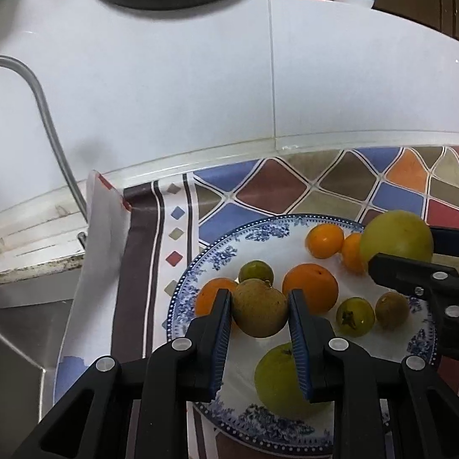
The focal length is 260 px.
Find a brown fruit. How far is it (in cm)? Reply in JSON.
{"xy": [258, 313], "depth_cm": 10.8}
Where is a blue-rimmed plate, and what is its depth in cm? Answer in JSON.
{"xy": [220, 258], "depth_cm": 23.2}
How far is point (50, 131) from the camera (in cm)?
15.0
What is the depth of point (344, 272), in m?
0.22
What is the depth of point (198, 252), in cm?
25.2
